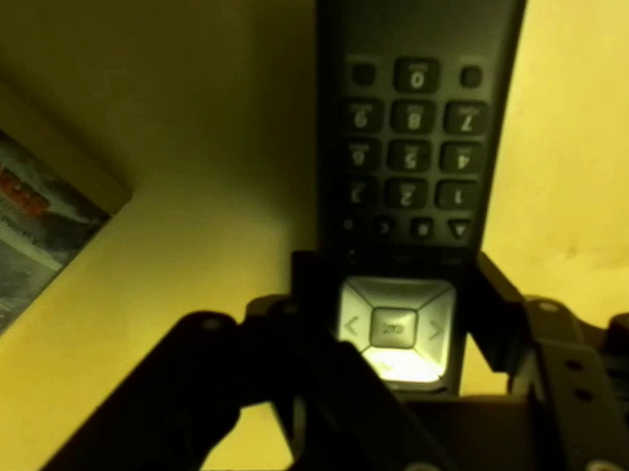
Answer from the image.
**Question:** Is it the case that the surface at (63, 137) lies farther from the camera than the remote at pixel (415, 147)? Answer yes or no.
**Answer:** yes

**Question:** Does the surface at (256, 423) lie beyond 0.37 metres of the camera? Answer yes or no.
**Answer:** no

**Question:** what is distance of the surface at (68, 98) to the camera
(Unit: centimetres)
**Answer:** The camera is 17.8 centimetres from the surface at (68, 98).

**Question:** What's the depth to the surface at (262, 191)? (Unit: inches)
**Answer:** The depth is 7.7 inches.

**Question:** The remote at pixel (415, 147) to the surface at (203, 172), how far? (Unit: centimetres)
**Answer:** About 9.3 centimetres, straight-line.

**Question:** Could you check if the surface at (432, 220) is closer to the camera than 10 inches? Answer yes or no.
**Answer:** yes

